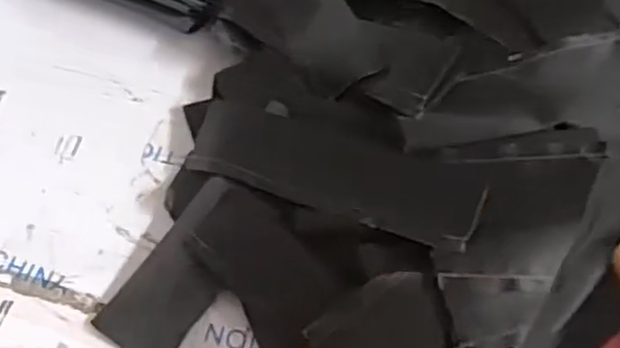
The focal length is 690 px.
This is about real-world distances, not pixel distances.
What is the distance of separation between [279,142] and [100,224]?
12.9cm

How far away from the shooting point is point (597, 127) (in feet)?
1.441

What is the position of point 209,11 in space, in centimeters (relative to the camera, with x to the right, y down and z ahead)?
(-7.5, -12.2, 51.0)

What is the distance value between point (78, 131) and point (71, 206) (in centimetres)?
6.1

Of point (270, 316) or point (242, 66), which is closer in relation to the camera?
point (270, 316)

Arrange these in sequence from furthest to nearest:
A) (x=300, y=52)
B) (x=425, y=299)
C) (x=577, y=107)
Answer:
(x=300, y=52) → (x=577, y=107) → (x=425, y=299)

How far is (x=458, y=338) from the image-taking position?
0.386m

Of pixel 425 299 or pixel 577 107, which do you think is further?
pixel 577 107

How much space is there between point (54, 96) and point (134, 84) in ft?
0.190

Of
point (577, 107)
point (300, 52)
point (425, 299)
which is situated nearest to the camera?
point (425, 299)

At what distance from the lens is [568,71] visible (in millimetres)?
443

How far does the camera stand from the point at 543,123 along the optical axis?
44.1 centimetres

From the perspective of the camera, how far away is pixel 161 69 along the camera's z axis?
508 mm

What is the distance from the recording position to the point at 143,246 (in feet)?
1.444

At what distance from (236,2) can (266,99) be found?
8.8 centimetres

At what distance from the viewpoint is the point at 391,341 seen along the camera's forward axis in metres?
0.390

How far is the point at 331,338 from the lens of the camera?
1.271 ft

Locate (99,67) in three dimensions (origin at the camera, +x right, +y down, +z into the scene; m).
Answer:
(-0.156, -0.079, 0.503)

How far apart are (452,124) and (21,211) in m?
0.281

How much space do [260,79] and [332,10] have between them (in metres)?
0.075

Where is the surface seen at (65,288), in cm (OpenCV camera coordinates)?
(-15.1, 7.0, 41.8)

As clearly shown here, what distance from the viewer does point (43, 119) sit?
18.86 inches
